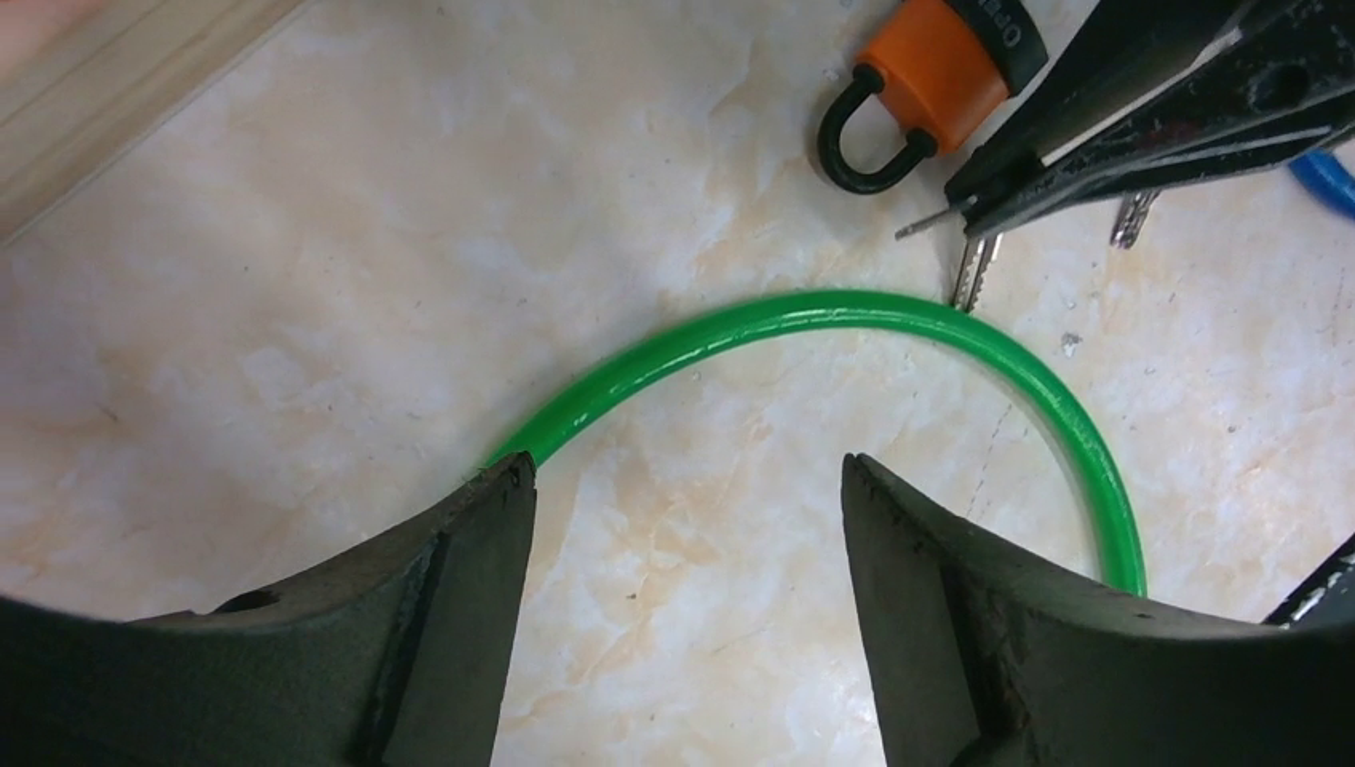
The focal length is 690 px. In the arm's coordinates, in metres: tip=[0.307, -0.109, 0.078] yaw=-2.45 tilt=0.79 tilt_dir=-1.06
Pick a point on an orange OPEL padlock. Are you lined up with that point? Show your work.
Orange OPEL padlock: pixel (953, 56)
Spot straight below the gripper: (649, 424)
Error right in the image: about 0.087 m
Error up in the image: about 0.110 m
Image right, in the arm's axes = (cos(yaw), sin(yaw)) = (cos(-2.45), sin(-2.45)) = (-0.770, -0.638)
Image up, in the arm's axes = (-sin(yaw), cos(yaw)) = (0.638, -0.770)
Move = error right * image right + error up * image up = 0.087 * (-0.770, -0.638) + 0.110 * (0.638, -0.770) = (0.003, -0.140) m
Goal = tip + move = (0.307, -0.109) + (0.003, -0.140) = (0.310, -0.249) m
Length of the move = sqrt(0.003^2 + (-0.140)^2) = 0.140 m
Lined up (within 0.02 m)? 0.140 >= 0.02, so no
